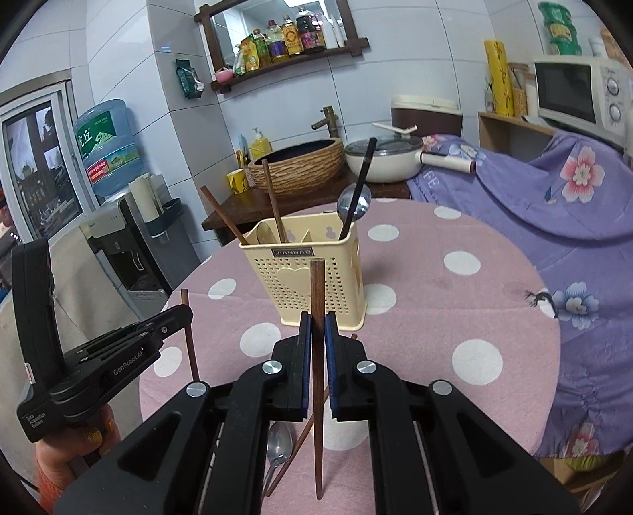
- quick check: point x=255, y=66 or point x=497, y=376 closer to cam?
- Point x=497, y=376
- Distance of point x=383, y=291 from camera < 20 centimetres? Yes or no?
- No
- Can you tell how far point x=124, y=193 is from the camera?
- 69.8 centimetres
- Let me check the distance from point x=483, y=151 to point x=175, y=245.
- 125.7 centimetres
- Hey, which is nearer the camera, point x=483, y=151 or point x=175, y=245?
- Point x=483, y=151
- At what distance from the camera does point x=199, y=176 appear?
- 92.3 centimetres
- Judging from the image, how far is point x=383, y=291 from point x=199, y=176?
- 89.8 centimetres
- Next, the distance between point x=124, y=193 and point x=497, y=376.
- 112.9 centimetres
